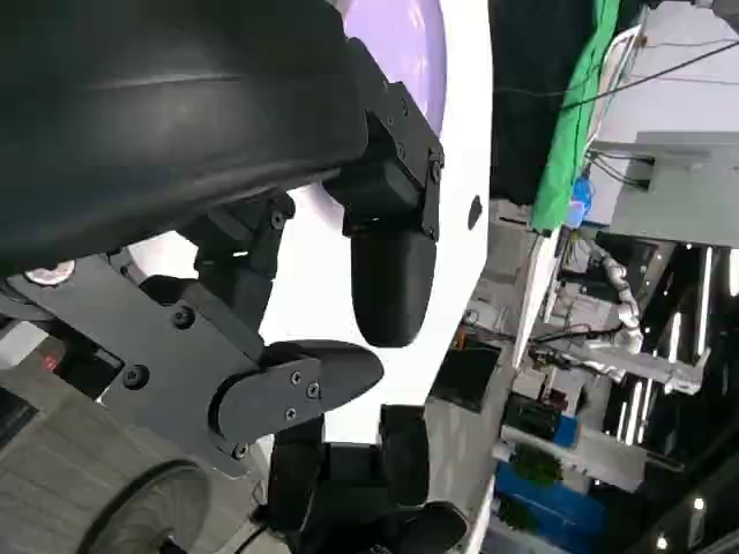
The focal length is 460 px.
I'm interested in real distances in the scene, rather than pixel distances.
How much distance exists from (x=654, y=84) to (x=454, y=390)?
1.817 m

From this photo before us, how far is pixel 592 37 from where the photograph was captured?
2.477ft

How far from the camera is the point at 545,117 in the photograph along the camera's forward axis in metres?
0.882

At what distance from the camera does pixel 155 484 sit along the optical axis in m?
1.113

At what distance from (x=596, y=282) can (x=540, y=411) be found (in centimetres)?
280.1

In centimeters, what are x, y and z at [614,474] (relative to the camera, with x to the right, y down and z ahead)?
(238.8, 196.9, 449.4)

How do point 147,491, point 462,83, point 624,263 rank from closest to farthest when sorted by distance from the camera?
1. point 462,83
2. point 147,491
3. point 624,263

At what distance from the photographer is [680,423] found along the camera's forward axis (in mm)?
4389

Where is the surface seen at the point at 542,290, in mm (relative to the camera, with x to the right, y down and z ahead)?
(562, 39, 1534)

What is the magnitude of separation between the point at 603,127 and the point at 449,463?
2818 mm

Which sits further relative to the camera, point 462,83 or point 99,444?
point 99,444

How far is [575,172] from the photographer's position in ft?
3.296

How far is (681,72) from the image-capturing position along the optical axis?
6.068ft

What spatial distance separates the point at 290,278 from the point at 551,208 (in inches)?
32.60

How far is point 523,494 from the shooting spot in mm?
4761

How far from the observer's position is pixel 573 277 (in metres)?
2.707

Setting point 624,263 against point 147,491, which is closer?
point 147,491

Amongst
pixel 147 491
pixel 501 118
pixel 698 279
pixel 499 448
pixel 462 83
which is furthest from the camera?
pixel 499 448

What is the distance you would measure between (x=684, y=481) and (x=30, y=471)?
202.43 inches

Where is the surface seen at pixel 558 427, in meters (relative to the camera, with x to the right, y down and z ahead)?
(1.956, 1.604, 4.849)

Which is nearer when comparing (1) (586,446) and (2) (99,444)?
(2) (99,444)

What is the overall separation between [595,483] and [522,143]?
4.770 metres

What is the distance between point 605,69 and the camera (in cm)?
102.0
